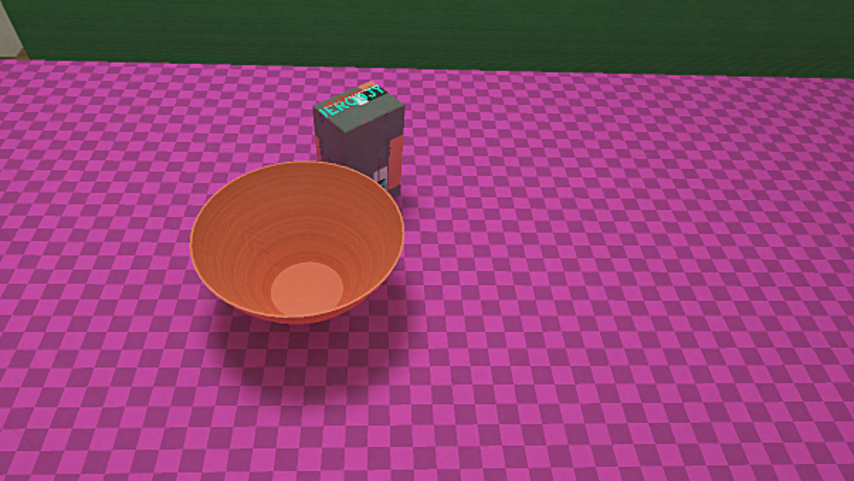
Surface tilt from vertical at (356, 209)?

Roughly 31°.

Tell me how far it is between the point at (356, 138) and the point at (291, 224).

Roughly 78 millimetres.

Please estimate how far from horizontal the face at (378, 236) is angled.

Roughly 58°.

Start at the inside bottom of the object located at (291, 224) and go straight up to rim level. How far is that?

Roughly 62 millimetres.

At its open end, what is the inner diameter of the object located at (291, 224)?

Roughly 129 millimetres.

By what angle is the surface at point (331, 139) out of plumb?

Roughly 0°.

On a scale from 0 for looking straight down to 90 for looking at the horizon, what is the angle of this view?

Roughly 42°.

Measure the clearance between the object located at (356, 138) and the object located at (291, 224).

Roughly 6 millimetres.

